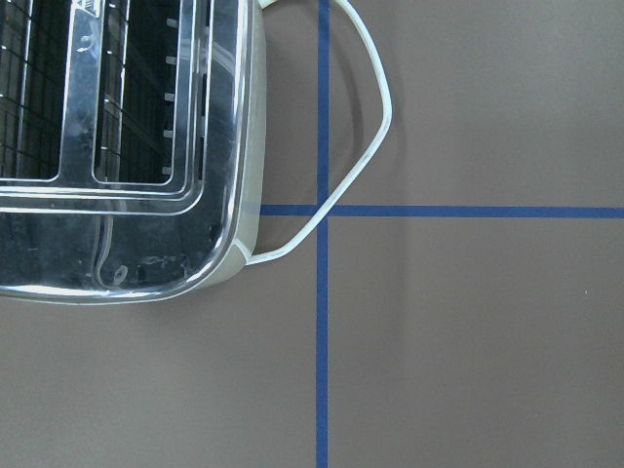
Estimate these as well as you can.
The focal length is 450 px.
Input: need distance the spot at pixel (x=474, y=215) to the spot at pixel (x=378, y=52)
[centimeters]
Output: 17.3 centimeters.
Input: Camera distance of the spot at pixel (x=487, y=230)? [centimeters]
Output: 41.0 centimeters.
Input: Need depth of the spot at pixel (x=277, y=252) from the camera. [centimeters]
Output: 39.4 centimeters.
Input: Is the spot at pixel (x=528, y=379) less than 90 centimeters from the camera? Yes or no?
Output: Yes.
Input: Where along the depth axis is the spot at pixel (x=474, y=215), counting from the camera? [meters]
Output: 0.410 meters.
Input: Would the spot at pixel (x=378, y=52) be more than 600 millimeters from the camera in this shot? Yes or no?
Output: No.
